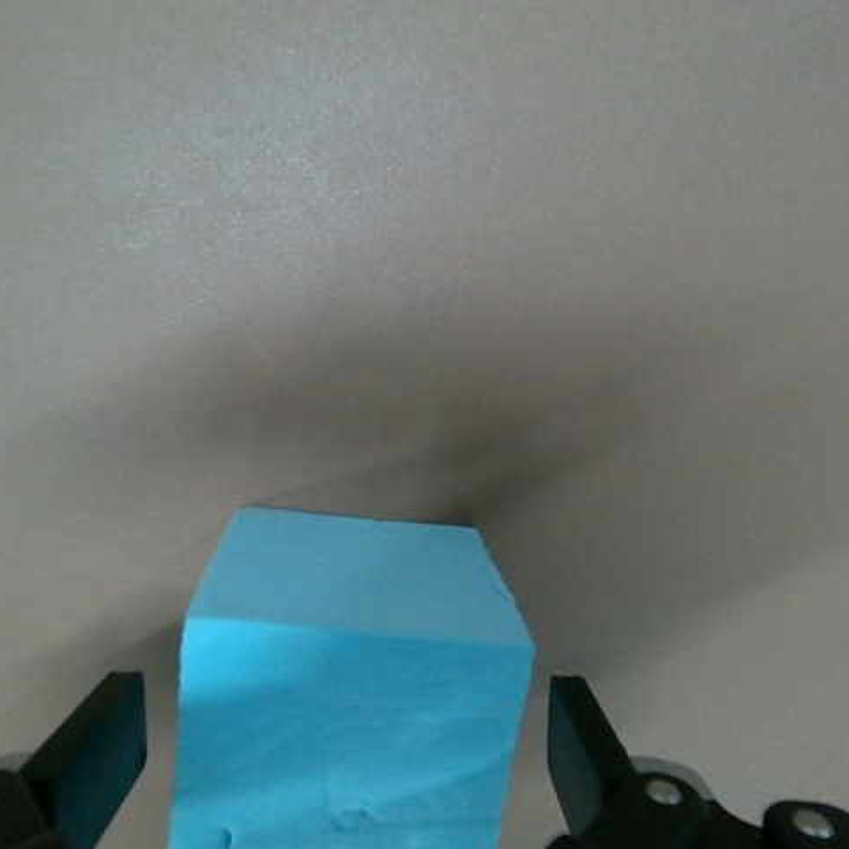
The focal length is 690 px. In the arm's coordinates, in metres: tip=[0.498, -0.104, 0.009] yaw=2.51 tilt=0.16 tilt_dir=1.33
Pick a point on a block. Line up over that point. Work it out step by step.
Block: pixel (358, 658)
Where the gripper would land: (349, 691)
Offset right in the picture ≈ 0.003 m
Offset up in the picture ≈ 0.033 m
Picture right, in the arm's axes = (cos(yaw), sin(yaw)) = (cos(2.51), sin(2.51)) = (-0.807, 0.590)
Picture up, in the arm's axes = (-sin(yaw), cos(yaw)) = (-0.590, -0.807)
Move = offset right · picture right + offset up · picture up = 0.003 · (-0.807, 0.590) + 0.033 · (-0.590, -0.807) = (-0.022, -0.025) m
New position = tip + move = (0.498, -0.104) + (-0.022, -0.025) = (0.476, -0.129) m
Distance to move = √((-0.022)² + (-0.025)²) = 0.033 m
Lined up before moving (within 0.02 m)? 0.033 ≥ 0.02, so no
